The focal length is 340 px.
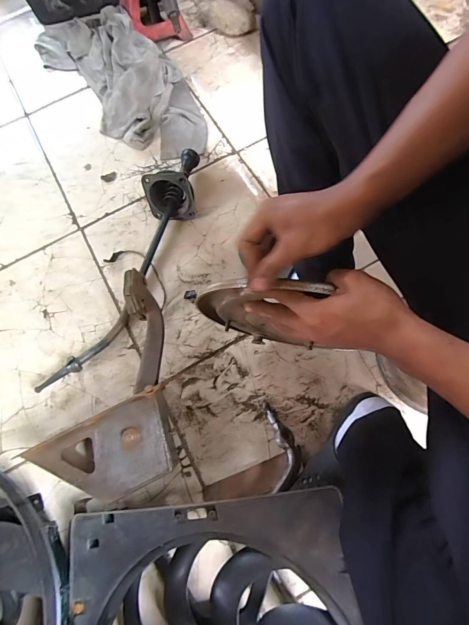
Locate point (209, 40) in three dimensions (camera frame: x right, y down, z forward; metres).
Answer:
(-0.068, -0.736, 0.906)

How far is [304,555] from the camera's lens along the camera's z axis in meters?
0.45

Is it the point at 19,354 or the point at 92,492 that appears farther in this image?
the point at 19,354

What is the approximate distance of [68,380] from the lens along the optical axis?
632 millimetres

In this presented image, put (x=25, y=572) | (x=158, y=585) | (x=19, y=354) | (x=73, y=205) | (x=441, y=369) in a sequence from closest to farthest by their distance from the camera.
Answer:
(x=441, y=369), (x=25, y=572), (x=158, y=585), (x=19, y=354), (x=73, y=205)

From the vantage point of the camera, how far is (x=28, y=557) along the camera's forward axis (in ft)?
1.50

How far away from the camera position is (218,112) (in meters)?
0.84

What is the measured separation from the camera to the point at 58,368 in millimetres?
642

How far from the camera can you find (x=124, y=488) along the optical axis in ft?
1.71

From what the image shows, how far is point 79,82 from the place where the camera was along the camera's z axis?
0.86 metres

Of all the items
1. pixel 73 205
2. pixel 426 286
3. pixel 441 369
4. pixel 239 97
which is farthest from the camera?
pixel 239 97

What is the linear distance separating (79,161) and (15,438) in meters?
0.61

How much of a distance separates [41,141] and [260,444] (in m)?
0.85

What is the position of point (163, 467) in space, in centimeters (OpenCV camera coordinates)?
(-11.3, 24.5, 52.9)

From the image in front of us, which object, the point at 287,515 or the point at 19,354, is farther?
the point at 19,354

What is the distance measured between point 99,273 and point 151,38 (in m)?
0.67

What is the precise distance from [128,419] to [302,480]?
0.29 meters

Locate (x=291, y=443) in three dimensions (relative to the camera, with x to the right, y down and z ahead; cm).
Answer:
(9.4, 21.7, 55.5)

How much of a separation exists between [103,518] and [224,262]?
1.618 ft

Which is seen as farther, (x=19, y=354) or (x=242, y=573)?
(x=19, y=354)

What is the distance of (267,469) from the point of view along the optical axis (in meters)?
0.57

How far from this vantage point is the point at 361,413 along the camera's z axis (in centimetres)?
52.4

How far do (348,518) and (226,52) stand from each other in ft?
3.50
